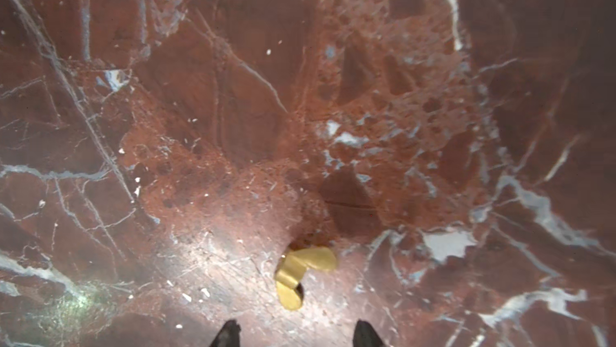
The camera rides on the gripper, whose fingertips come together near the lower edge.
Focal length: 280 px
**Question:** how far do I still have to push forward to be even with the brass wing nut
(Unit: m) Reply in plain English.
**Answer:** For the fingertips to be even with the brass wing nut, the arm must advance 0.030 meters.

**Question:** Exercise: find the lateral displacement from the fingertips to the brass wing nut. (Unit: m) Reply in plain English.
**Answer:** To line the gripper up with the brass wing nut, it needs to move 0.003 meters left.

